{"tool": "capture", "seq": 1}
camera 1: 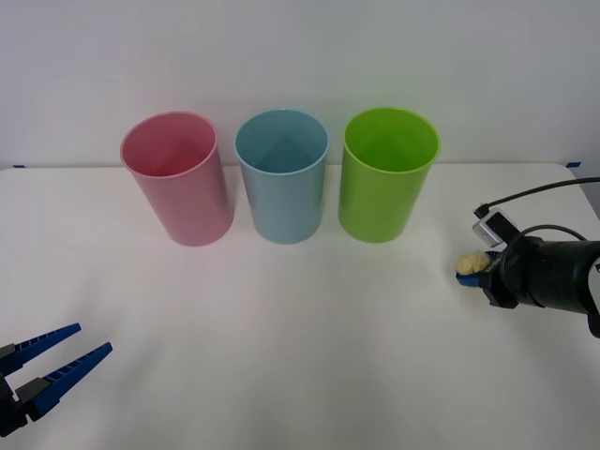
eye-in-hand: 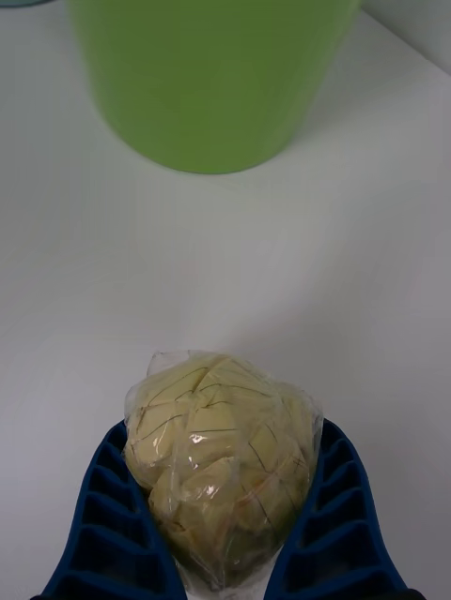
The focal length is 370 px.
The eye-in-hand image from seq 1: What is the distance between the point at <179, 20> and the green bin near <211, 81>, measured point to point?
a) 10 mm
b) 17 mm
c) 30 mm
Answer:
c)
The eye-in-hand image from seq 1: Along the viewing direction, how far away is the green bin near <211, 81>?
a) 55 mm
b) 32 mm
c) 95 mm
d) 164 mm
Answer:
d)
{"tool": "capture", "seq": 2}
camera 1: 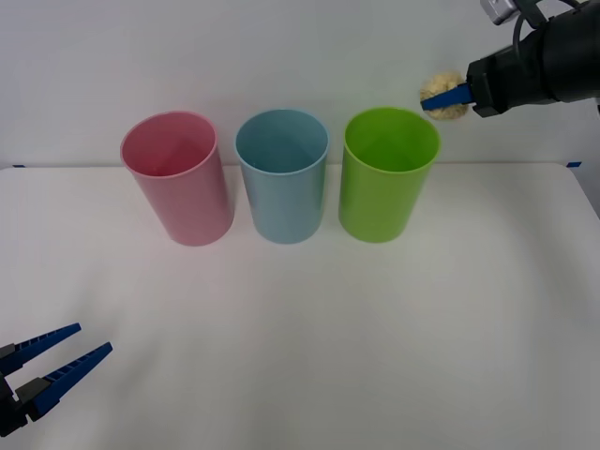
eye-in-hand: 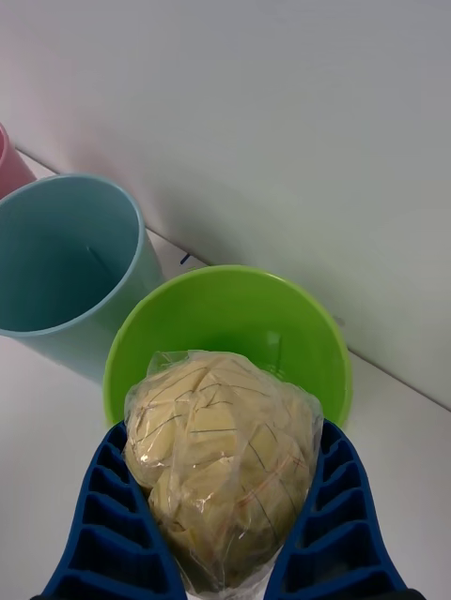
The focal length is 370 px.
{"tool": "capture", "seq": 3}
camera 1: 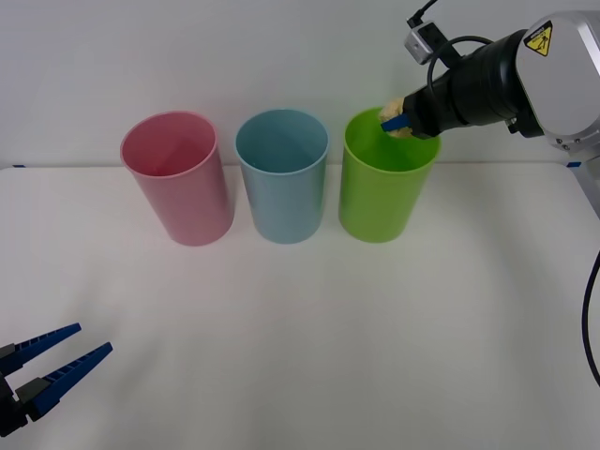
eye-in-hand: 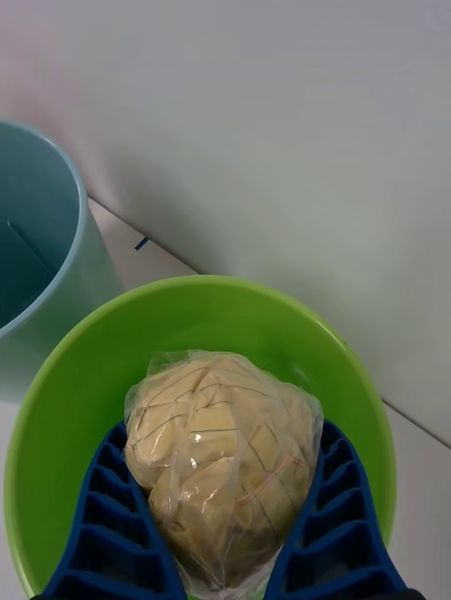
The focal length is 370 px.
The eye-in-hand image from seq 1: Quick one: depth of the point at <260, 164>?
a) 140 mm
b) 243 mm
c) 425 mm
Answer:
b)
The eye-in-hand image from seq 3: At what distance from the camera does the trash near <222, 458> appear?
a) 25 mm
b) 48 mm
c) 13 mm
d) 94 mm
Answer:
d)
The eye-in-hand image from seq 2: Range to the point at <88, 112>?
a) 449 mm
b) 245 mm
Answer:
a)
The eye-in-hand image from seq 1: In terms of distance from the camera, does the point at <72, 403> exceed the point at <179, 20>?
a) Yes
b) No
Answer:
a)
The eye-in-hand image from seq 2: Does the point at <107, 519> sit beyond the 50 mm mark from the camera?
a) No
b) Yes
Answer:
b)
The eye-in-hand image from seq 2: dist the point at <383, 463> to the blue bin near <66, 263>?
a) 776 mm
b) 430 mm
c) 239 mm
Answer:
b)
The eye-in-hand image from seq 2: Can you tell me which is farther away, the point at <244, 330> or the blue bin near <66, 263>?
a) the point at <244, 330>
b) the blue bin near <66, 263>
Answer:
b)
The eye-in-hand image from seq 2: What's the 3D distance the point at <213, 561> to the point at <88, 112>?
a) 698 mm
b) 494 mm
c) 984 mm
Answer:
b)
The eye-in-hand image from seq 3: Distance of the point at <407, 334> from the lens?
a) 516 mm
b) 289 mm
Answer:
b)
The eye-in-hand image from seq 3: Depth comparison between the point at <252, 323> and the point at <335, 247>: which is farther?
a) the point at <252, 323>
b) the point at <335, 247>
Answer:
b)
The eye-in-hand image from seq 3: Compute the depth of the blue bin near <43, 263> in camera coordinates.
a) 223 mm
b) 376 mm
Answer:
b)
